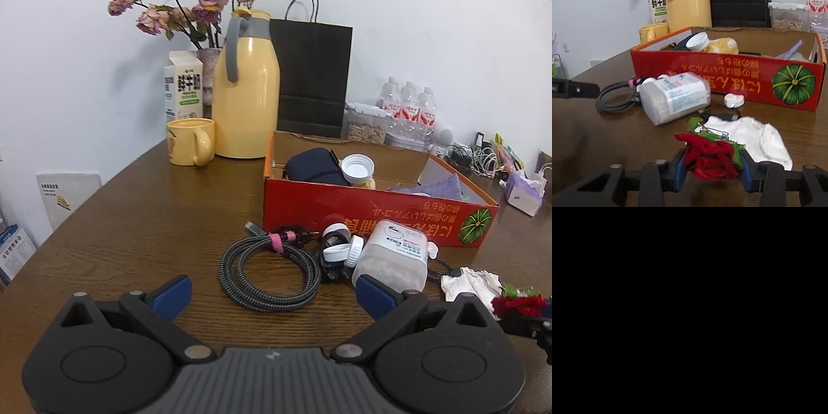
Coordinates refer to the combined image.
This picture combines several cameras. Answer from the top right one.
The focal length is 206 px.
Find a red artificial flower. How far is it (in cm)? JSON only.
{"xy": [707, 154], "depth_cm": 12.3}
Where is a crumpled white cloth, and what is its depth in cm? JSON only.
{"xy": [754, 134], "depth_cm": 21.8}
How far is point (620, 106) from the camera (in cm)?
29.8
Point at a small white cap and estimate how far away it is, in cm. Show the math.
Pixel: (734, 100)
Endpoints: (723, 100), (744, 100)
Size in the image = 744 − 723 = 21 px
True size ≈ 2.9 cm
Distance = focal length × true size / size in the image = 206 × 2.9 / 21 = 28.4 cm
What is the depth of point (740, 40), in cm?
48.5
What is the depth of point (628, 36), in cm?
102.3
